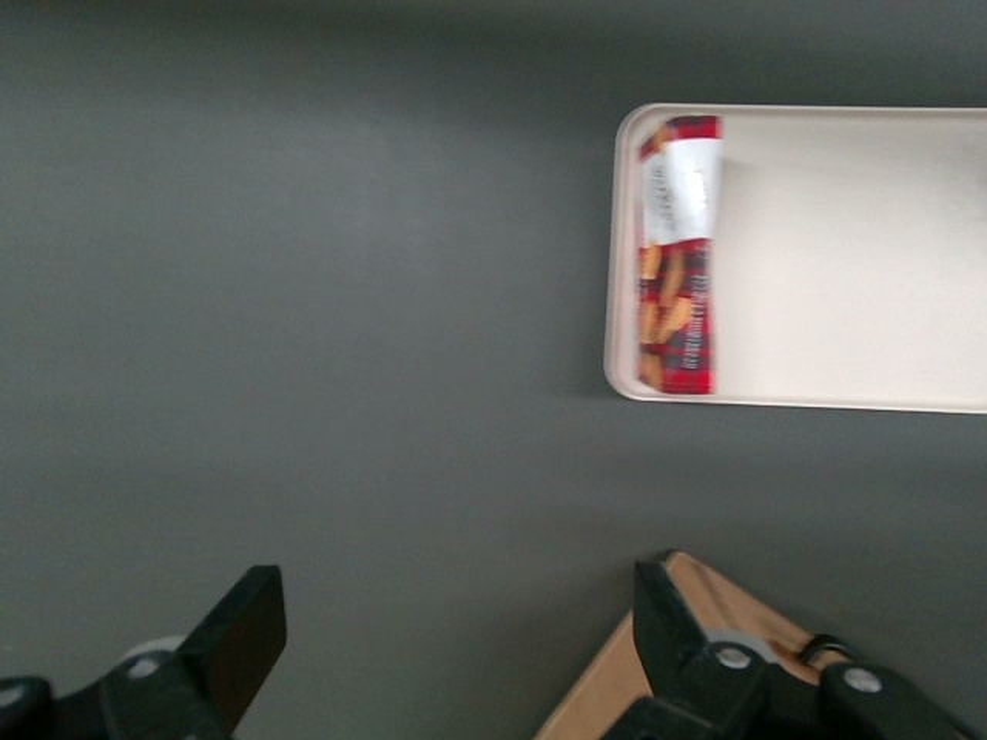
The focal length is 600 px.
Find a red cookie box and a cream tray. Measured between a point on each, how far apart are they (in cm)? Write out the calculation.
Red cookie box: at (683, 255), depth ≈ 46.5 cm
Cream tray: at (864, 261), depth ≈ 54.0 cm
Difference across the image ≈ 18.8 cm
Depth difference = 54.0 - 46.5 = 7.5 cm
Distance = sqrt(difference across the image^2 + depth difference^2) = sqrt(18.8^2 + 7.5^2) = 20.2 cm
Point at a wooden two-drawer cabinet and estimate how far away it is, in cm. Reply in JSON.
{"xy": [600, 702], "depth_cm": 55.8}
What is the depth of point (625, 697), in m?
0.541
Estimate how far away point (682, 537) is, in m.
0.584
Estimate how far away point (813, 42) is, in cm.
51.8
